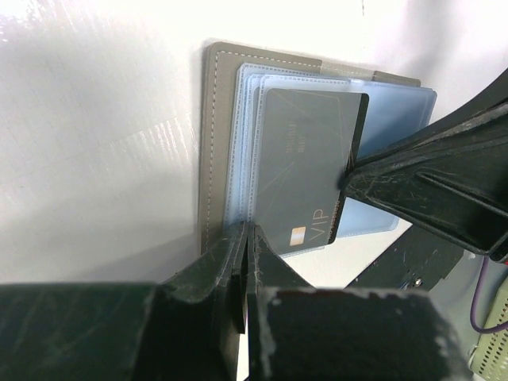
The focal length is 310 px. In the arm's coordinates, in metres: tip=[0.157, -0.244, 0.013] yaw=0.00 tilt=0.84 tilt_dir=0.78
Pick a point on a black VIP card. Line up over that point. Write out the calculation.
Black VIP card: pixel (311, 135)
Going straight down, the gripper lands at: (237, 219)
Error right in the picture ≈ 0.031 m
Error up in the picture ≈ 0.042 m
Picture right, in the arm's axes = (cos(yaw), sin(yaw)) = (cos(0.00), sin(0.00)) = (1.000, 0.000)
Picture up, in the arm's axes = (-sin(yaw), cos(yaw)) = (0.000, 1.000)
Move = error right × picture right + error up × picture up = 0.031 × (1.000, 0.000) + 0.042 × (0.000, 1.000) = (0.031, 0.042) m
Target = tip + move = (0.157, -0.244) + (0.031, 0.042) = (0.188, -0.202) m
Length of the move = √(0.031² + 0.042²) = 0.052 m
Lined up before the move (within 0.02 m)? 0.052 ≥ 0.02, so no
